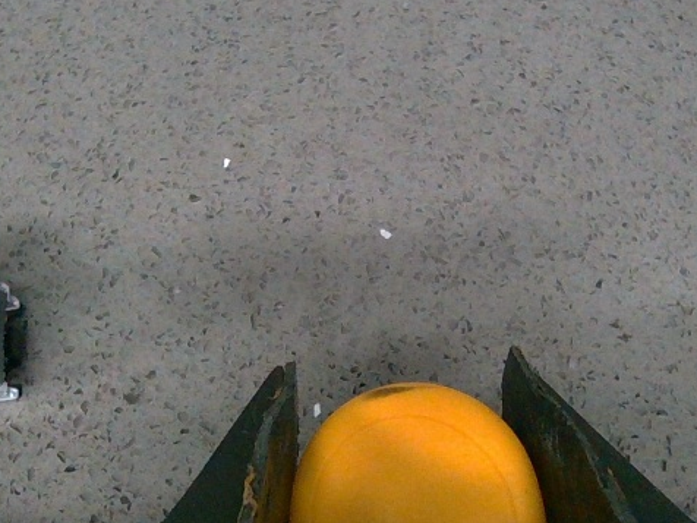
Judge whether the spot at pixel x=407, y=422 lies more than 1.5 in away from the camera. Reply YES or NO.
YES

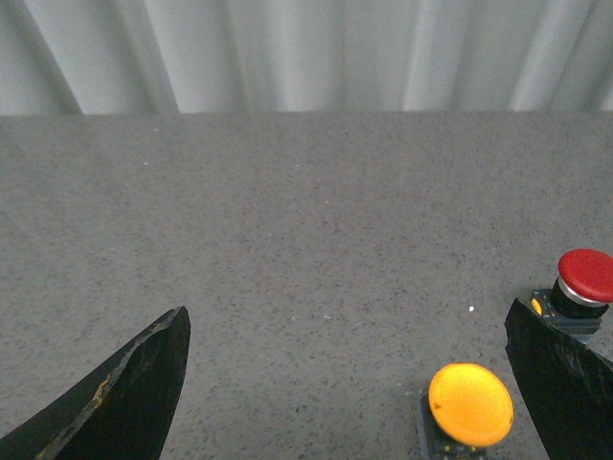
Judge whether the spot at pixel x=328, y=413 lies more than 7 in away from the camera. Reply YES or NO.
YES

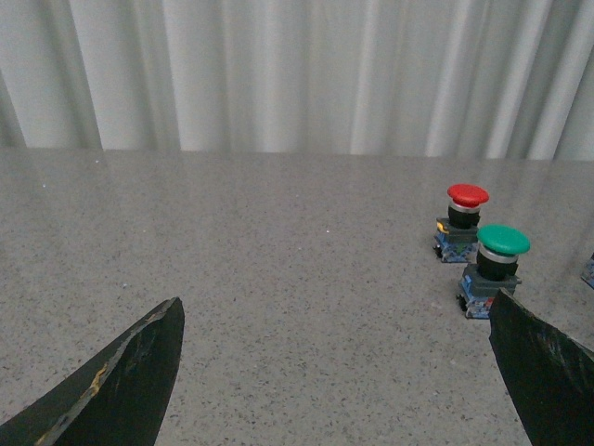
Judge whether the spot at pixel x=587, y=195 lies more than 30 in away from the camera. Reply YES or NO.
NO

